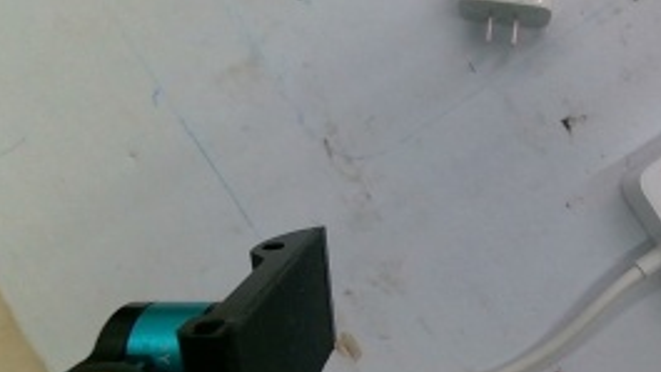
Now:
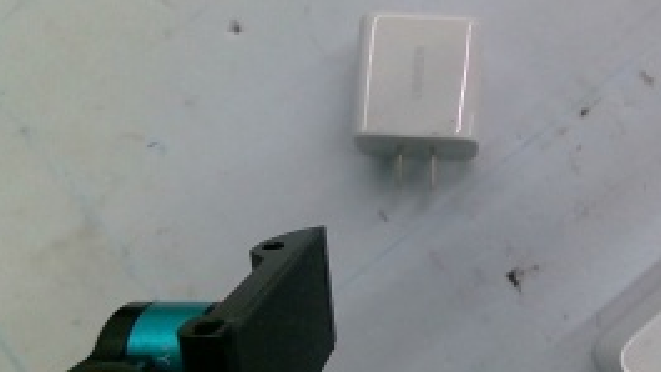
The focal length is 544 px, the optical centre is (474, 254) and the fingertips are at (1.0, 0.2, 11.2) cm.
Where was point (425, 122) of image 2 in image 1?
out of view
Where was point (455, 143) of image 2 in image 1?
[535, 11]
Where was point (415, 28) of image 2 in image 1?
out of view
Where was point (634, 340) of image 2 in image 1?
[652, 168]
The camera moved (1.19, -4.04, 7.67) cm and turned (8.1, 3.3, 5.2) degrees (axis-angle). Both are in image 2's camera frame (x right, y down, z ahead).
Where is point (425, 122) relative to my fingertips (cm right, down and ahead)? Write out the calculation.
Same point in image 1: out of view, so can't triangulate
Depth ≈ 19.5 cm
Right of the camera = (x - centre x) * depth / focal length = (425 - 474) * 19.5 / 544 = -1.8 cm
Down from the camera = (y - centre y) * depth / focal length = (122 - 254) * 19.5 / 544 = -4.7 cm
From the fingertips = (right, down, depth) - fingertips = (-1.8, -4.7, 19.5) - (1.0, 0.2, 11.2) = (-2.8, -4.9, 8.3) cm
If I closed now, would that point be between the fingertips? no
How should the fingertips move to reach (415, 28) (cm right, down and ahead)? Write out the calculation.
Same point in image 1: out of view, so can't triangulate
Depth ≈ 20.1 cm
Right of the camera = (x - centre x) * depth / focal length = (415 - 474) * 20.1 / 544 = -2.2 cm
Down from the camera = (y - centre y) * depth / focal length = (28 - 254) * 20.1 / 544 = -8.4 cm
From the fingertips = (right, down, depth) - fingertips = (-2.2, -8.4, 20.1) - (1.0, 0.2, 11.2) = (-3.2, -8.6, 8.9) cm
If I closed now, would that point be between the fingertips? no
